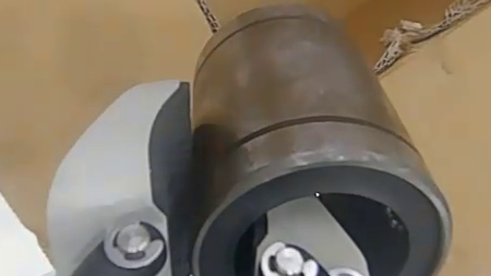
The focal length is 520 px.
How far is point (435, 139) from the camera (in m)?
0.268
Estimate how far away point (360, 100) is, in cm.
11.3
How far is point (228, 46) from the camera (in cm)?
14.0
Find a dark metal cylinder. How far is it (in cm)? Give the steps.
Position in the image: (291, 117)
Endpoints: (199, 170), (414, 149)
Size in the image = sqrt((414 - 199)**2 + (170 - 149)**2) = 216 px
Actual size ~ 4.4 cm
Distance from the camera = focal length * actual size / size in the image = 520 * 4.4 / 216 = 10.6 cm
